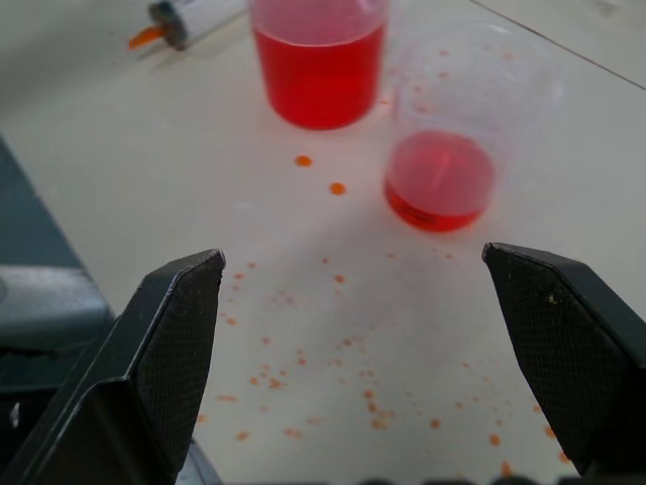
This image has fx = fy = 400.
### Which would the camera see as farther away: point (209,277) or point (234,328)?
Point (234,328)

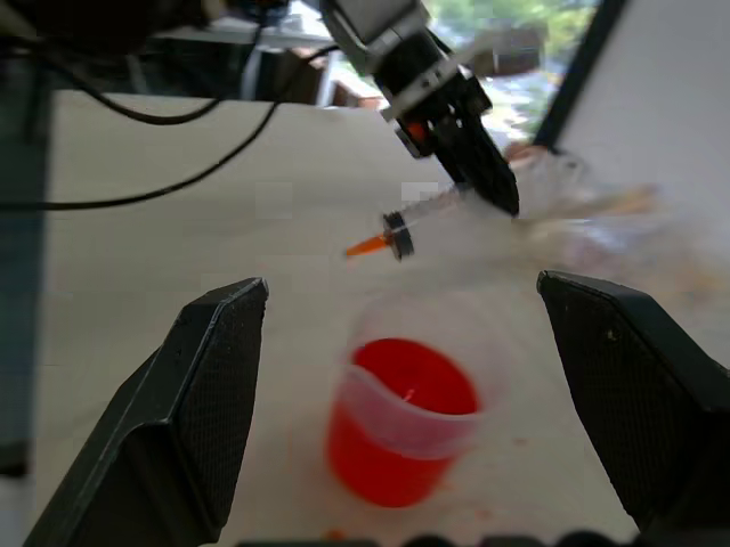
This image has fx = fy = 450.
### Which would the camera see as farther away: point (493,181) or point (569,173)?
Point (569,173)

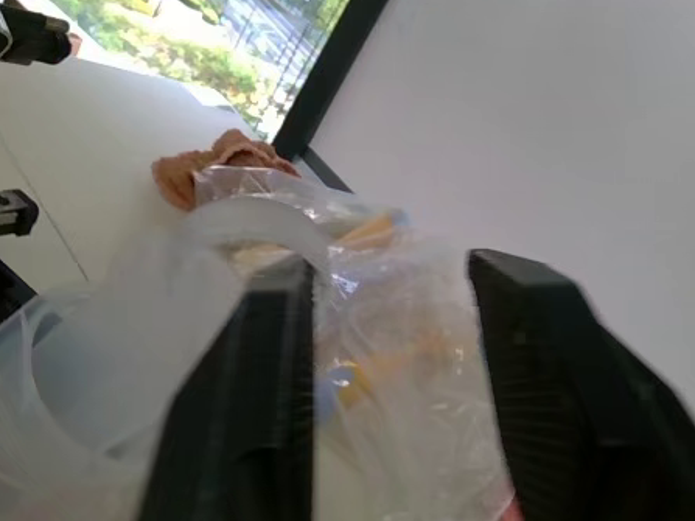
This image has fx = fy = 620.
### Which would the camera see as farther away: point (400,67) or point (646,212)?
Point (400,67)

